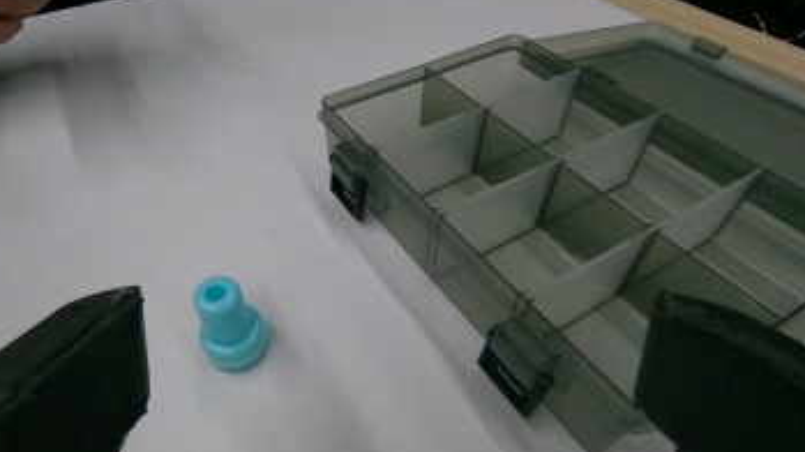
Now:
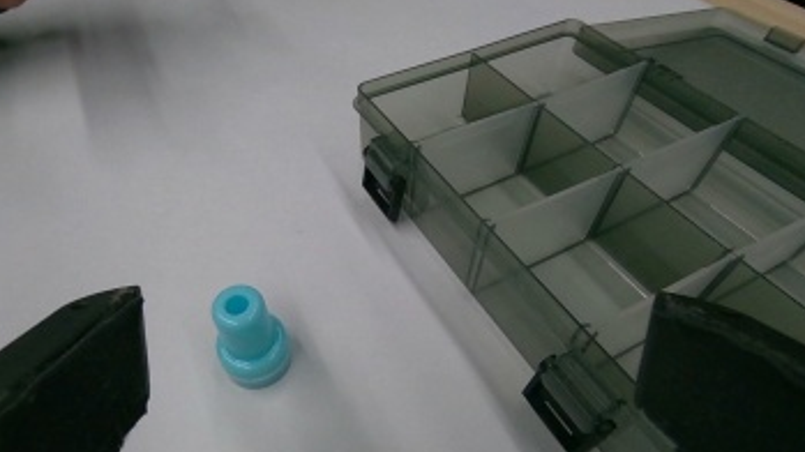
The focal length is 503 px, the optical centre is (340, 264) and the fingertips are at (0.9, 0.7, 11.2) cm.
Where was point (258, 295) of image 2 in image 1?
[235, 284]
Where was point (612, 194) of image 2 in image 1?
[551, 185]
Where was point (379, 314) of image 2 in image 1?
[348, 302]
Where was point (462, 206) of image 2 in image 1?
[418, 201]
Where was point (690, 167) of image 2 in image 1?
[623, 160]
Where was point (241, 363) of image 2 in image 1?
[221, 348]
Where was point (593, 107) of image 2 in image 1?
[536, 111]
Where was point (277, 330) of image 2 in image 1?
[255, 318]
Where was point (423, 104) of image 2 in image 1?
[383, 114]
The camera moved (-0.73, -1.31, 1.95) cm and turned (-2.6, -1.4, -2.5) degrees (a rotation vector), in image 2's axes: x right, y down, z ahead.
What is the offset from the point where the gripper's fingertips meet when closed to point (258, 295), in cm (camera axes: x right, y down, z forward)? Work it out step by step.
In image 1: (235, 284)
Lens distortion: small
Corrected for the turn = (235, 284) rotated by (2.6, 1.4, 2.5) degrees = (248, 257)
Disparity in y = 257 − 295 = -38 px
Pixels from centre = 257 − 264 = -7 px
Depth = (focal length × move down − pixels from centre × move ahead) ÷ disparity = (503 × (-1.31) − (-7) × 1.95) ÷ (-38) = (-658.93 − (-13.65)) ÷ (-38) = -645.28 ÷ (-38) = 17.0 cm
Right of the camera = (x − centre x) × depth ÷ focal length = (258 − 340) × 17.0 ÷ 503 = -2.8 cm
Down from the camera = (y − centre y) × depth ÷ focal length = (295 − 264) × 17.0 ÷ 503 = 1.0 cm
Offset = (right, down, depth) − fingertips = (-2.8, 1.0, 17.0) − (0.9, 0.7, 11.2) = (-3.7, 0.3, 5.8) cm
If I closed now, would that point be between the fingertips? no
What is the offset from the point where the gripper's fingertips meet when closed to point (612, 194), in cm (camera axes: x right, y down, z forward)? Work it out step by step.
In image 1: (551, 185)
Lens distortion: small
Corrected for the turn = (551, 185) rotated by (2.6, 1.4, 2.5) degrees = (571, 170)
Disparity in x = 571 − 612 = -41 px
Pixels from centre = 571 − 340 = 231 px
Depth = (focal length × move right − pixels from centre × move ahead) ÷ disparity = (503 × (-0.73) − 231 × 1.95) ÷ (-41) = (-367.19 − 450.45) ÷ (-41) = -817.64 ÷ (-41) = 19.9 cm
Right of the camera = (x − centre x) × depth ÷ focal length = (612 − 340) × 19.9 ÷ 503 = 10.8 cm
Down from the camera = (y − centre y) × depth ÷ focal length = (194 − 264) × 19.9 ÷ 503 = -2.8 cm
Offset = (right, down, depth) − fingertips = (10.8, -2.8, 19.9) − (0.9, 0.7, 11.2) = (9.9, -3.5, 8.7) cm
If I closed now, would that point be between the fingertips? no
